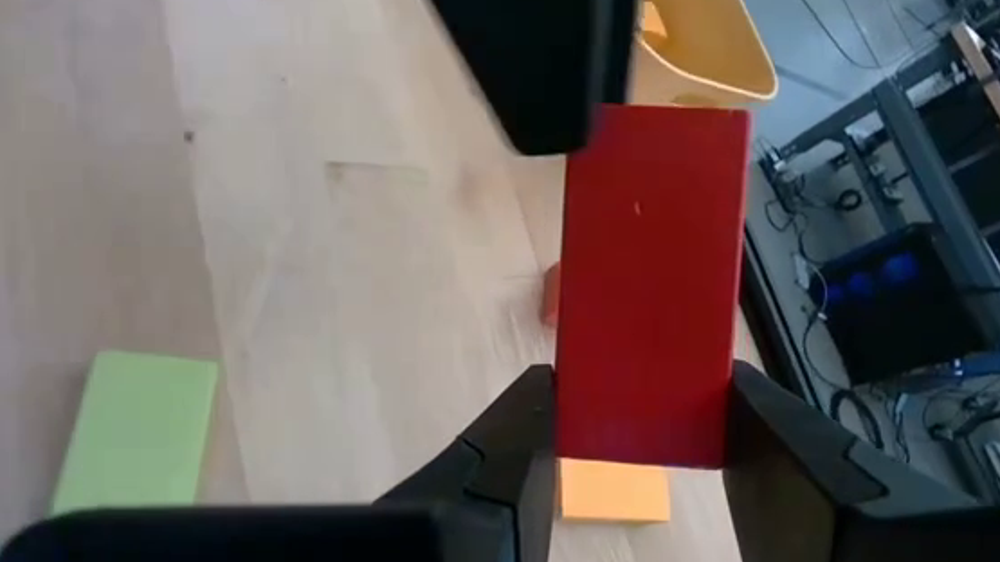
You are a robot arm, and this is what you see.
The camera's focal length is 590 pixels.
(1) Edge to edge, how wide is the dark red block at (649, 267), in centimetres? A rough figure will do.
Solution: Around 3 centimetres
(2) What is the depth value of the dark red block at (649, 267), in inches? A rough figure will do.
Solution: Around 4 inches
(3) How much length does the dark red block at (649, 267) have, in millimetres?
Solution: Around 60 millimetres
